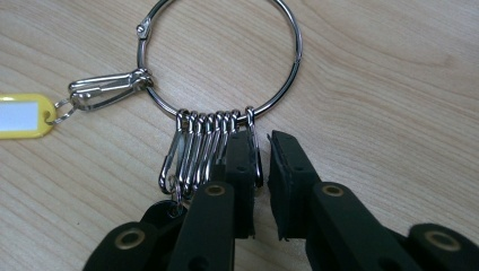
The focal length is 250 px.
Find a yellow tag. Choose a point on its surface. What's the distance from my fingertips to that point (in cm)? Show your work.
Where the fingertips would meet: pixel (258, 149), depth ≈ 11.2 cm
Yellow tag: pixel (25, 108), depth ≈ 11.8 cm
Ahead = object depth − fingertip depth = 11.8 − 11.2 = 0.6 cm
Right of the fingertips ≈ -11.3 cm
Down from the fingertips ≈ -1.9 cm
Total distance = √(ahead² + right² + down²) = √(0.6² + (-11.3)² + (-1.9)²) = 11.5 cm
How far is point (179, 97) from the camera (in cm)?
12.3
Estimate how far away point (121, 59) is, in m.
0.130
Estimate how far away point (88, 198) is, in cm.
11.1
